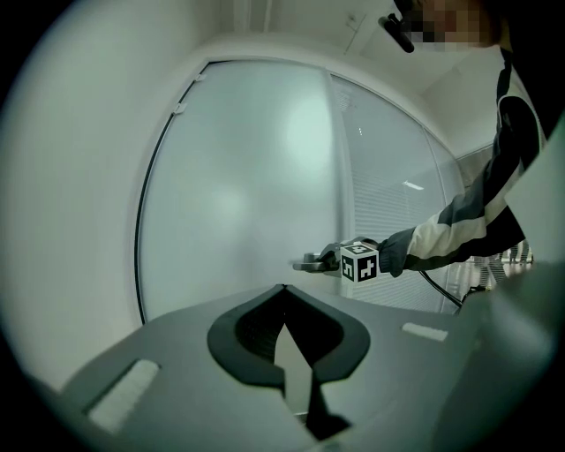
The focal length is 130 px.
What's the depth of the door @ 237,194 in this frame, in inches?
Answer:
19.1 in
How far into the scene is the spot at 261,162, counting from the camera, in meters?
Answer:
0.512 m
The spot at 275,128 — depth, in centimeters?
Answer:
53.8 cm
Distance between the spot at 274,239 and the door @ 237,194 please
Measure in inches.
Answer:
8.7 in
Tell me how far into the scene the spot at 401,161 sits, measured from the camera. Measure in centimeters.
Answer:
66.4 cm
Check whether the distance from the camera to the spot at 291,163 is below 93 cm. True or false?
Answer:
True
